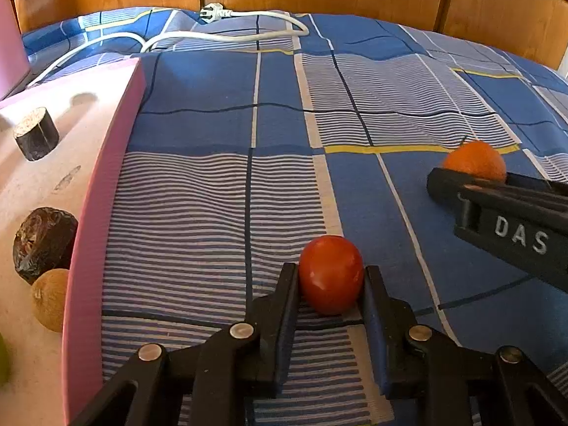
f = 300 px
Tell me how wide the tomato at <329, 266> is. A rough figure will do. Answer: ~2 centimeters
